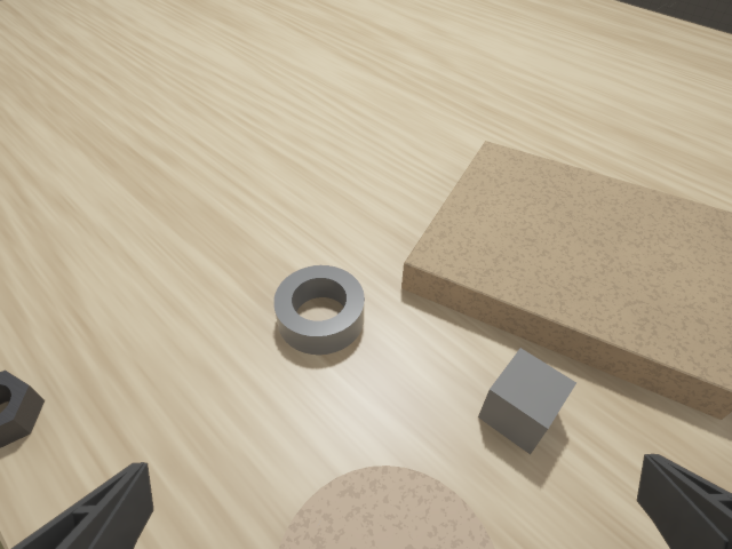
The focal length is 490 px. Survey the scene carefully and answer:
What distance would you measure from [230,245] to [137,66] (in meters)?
0.297

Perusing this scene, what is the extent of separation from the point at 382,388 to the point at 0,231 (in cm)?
29.3

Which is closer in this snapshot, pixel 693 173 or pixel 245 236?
pixel 245 236

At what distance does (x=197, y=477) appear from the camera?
0.770ft

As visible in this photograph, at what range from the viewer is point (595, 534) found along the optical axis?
0.220m

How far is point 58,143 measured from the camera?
416mm

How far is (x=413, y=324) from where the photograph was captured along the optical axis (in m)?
0.295

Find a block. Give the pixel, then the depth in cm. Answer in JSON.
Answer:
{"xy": [525, 399], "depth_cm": 23.0}

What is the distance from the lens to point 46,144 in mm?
415

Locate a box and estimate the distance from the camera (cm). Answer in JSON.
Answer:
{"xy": [588, 271], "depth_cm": 29.1}

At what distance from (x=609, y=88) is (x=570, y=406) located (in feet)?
1.206

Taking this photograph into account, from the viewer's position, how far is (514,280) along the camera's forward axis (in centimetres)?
28.5

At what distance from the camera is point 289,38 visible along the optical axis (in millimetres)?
557

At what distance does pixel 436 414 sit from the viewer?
0.843 ft

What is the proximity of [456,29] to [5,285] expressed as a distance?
52.3cm

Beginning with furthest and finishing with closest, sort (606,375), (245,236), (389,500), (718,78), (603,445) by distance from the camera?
(718,78) > (245,236) > (606,375) > (603,445) > (389,500)

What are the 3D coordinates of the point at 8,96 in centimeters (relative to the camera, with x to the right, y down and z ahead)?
(-34.2, -17.0, 46.6)

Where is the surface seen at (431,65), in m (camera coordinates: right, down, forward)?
(0.070, -0.221, 0.516)

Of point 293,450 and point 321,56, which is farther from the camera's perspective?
point 321,56
